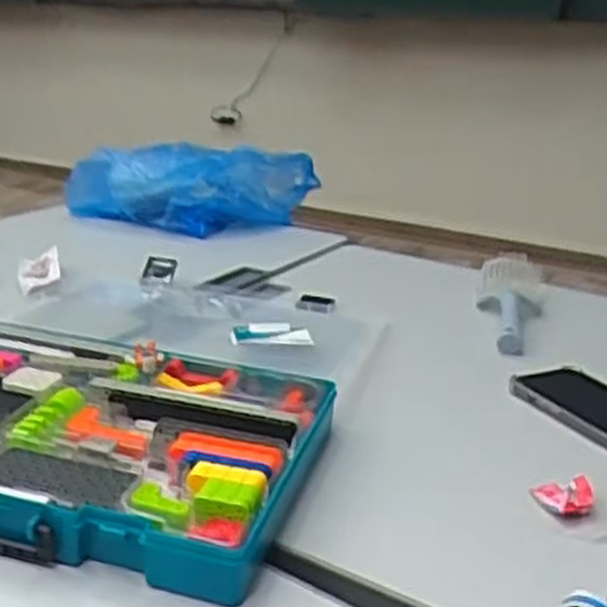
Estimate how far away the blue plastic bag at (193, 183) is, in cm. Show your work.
Edges: (72, 168), (318, 188)
Physical size ≈ 37.8 cm
Size in the image = √((318 − 72)² + (188 − 168)²) = 247 px
Focal length ≈ 890 px
Distance from the camera = focal length × physical size / size in the image = 890 × 37.8 / 247 = 136.2 cm
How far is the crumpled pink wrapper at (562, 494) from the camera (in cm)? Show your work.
Edges: (536, 501), (593, 487)
Physical size ≈ 4.2 cm
Size in the image = √((593 − 536)² + (501 − 487)²) = 59 px
Distance from the camera = focal length × physical size / size in the image = 890 × 4.2 / 59 = 63.4 cm
